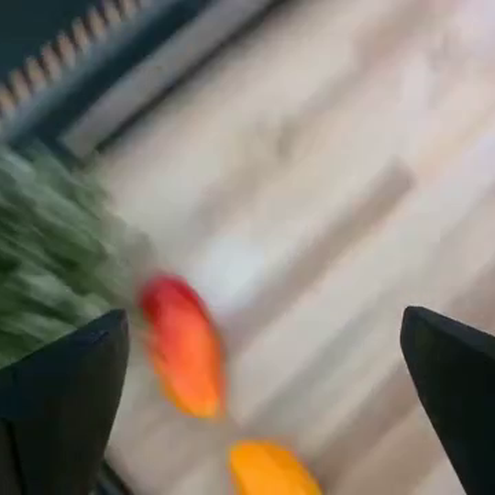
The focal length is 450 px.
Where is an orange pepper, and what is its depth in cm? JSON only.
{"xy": [184, 349], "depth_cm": 34.5}
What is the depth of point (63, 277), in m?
0.256
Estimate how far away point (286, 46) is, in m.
0.460
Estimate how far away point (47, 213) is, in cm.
24.5
